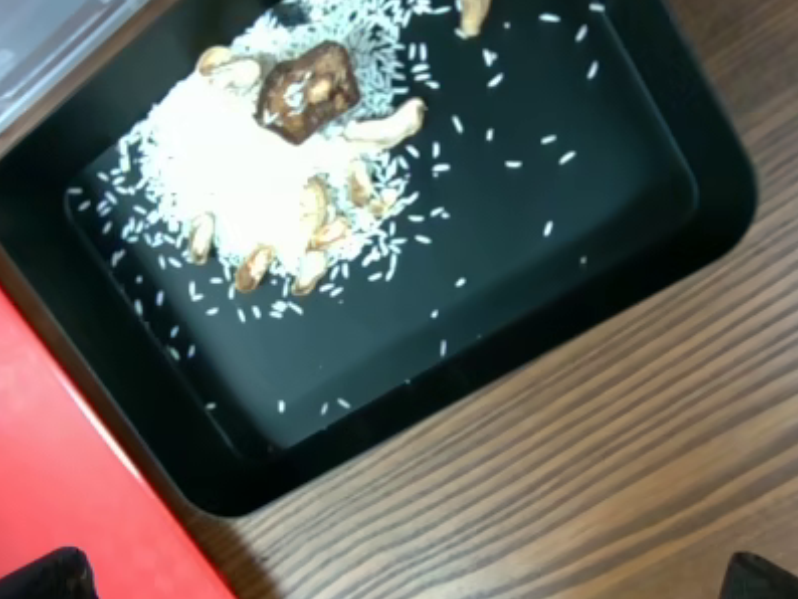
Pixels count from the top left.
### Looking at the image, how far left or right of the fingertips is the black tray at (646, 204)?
I'd say 98 mm to the right.

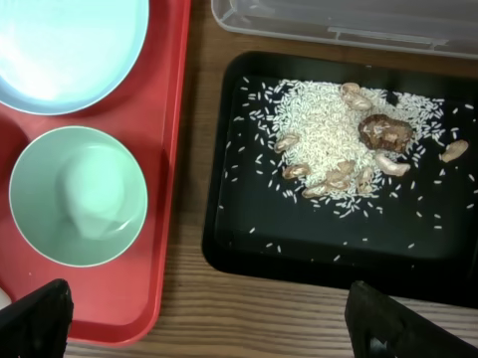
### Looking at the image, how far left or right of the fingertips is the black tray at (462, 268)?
I'd say 238 mm to the right.

